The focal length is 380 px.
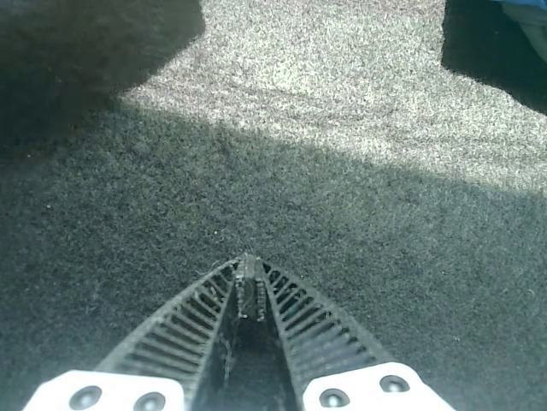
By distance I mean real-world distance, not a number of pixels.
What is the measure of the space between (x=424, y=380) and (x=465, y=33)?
13.9 cm

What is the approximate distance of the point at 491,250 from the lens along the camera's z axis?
14.2 cm

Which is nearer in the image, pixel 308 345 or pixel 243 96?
pixel 308 345

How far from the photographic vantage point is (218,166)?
14.7 centimetres

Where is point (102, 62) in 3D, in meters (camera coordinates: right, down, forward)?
(-0.073, -0.058, 0.156)

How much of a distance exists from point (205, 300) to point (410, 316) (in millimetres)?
73

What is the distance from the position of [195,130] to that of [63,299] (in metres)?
0.076

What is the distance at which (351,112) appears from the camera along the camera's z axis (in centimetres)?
15.4

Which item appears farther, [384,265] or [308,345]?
[384,265]

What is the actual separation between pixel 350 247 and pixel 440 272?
33mm

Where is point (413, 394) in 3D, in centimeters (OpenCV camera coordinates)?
(2.5, 3.6, 7.4)

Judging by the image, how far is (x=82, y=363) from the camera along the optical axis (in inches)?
5.10

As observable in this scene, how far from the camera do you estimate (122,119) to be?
15.0 centimetres

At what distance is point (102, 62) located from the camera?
156 millimetres

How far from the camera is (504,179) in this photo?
0.149 m

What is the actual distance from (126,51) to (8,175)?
0.065 m

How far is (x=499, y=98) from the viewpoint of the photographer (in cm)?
15.7

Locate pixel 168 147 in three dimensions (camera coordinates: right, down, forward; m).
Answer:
(-0.044, -0.022, 0.148)

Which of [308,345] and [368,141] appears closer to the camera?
[308,345]

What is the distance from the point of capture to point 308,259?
14.0cm

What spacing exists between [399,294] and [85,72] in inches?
5.83
